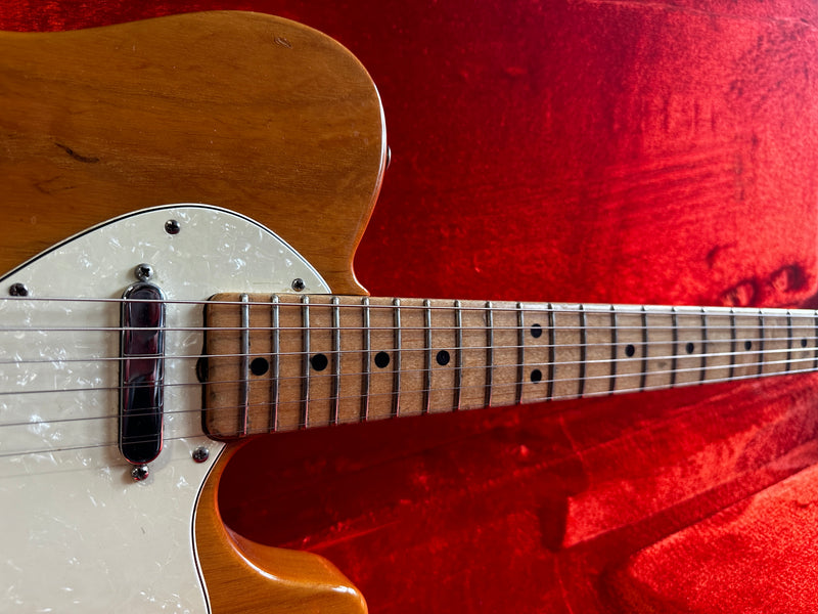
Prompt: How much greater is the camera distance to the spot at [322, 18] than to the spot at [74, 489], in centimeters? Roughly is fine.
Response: 11 centimetres

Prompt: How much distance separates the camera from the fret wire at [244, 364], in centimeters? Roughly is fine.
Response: 32 centimetres

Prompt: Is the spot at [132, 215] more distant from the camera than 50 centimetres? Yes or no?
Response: no

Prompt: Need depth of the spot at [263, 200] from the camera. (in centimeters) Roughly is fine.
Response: 33 centimetres

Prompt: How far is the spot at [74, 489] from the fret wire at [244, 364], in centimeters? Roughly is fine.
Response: 8 centimetres

